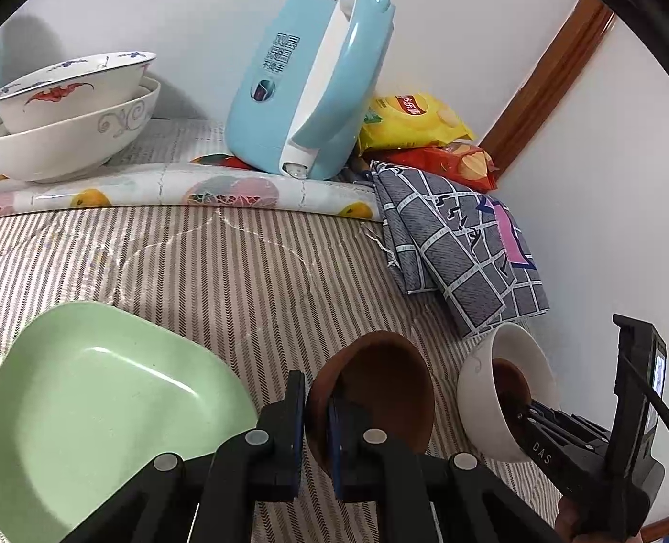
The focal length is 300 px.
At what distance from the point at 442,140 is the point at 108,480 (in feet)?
1.517

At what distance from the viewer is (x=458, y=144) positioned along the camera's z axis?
356 millimetres

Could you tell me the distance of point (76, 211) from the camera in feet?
0.559

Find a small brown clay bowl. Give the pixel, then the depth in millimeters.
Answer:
(380, 394), 128 millimeters

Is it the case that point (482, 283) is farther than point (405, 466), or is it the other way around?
point (482, 283)

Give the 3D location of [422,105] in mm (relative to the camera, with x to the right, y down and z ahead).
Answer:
(127, -238, 357)

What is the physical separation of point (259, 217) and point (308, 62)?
0.147m

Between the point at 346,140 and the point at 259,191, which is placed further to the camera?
the point at 346,140

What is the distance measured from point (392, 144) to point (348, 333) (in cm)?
25.5

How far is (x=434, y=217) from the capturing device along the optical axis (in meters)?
0.251

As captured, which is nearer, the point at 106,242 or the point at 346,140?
the point at 106,242

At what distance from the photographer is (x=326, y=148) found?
0.269 m

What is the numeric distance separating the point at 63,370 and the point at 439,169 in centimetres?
41.7

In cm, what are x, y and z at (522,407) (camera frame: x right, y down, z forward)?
(14.6, 9.7, 17.2)

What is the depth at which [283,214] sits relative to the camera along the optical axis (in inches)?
10.44

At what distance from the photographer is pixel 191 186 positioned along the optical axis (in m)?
0.209

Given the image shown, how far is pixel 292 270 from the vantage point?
23.0cm

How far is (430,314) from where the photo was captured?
0.270 m
